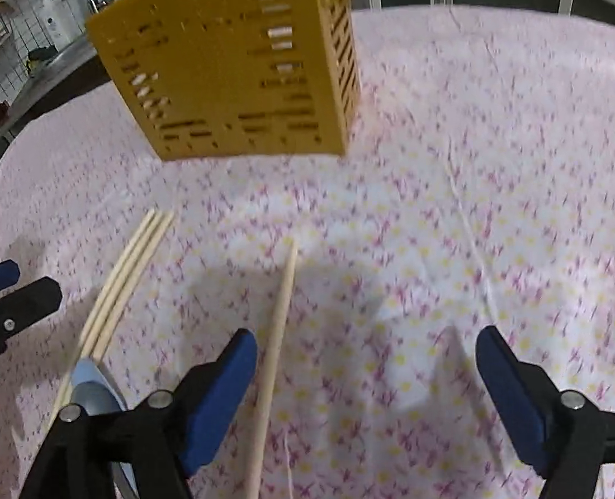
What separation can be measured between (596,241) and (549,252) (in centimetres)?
3.3

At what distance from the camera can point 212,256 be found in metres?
0.190

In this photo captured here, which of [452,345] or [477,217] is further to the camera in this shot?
[477,217]

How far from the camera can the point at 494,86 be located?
21.2cm

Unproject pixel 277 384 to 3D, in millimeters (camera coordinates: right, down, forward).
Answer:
(-15, 60, 145)

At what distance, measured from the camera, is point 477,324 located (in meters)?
0.135

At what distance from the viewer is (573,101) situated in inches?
7.41

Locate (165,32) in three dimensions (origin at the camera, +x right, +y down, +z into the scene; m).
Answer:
(-0.085, -0.118, 0.152)

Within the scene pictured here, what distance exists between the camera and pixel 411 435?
0.120 m

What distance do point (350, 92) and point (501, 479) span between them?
23.0 cm

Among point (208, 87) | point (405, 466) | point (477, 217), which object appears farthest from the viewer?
point (208, 87)

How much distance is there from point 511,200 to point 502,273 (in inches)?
1.83

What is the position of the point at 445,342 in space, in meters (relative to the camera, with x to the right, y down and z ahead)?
(0.058, 0.041, 0.135)

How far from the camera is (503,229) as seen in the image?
15.4 cm

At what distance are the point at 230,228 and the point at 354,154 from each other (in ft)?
0.286

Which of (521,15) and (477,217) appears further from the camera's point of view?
(521,15)

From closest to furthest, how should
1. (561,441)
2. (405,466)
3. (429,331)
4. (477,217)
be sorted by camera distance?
1. (561,441)
2. (405,466)
3. (429,331)
4. (477,217)

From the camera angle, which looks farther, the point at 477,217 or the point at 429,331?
the point at 477,217

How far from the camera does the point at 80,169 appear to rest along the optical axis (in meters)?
0.282

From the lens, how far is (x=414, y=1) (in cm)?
99.1

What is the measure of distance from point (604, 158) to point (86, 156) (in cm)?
44.6

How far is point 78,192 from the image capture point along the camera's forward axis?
0.866ft

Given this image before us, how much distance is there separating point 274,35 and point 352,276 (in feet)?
0.416
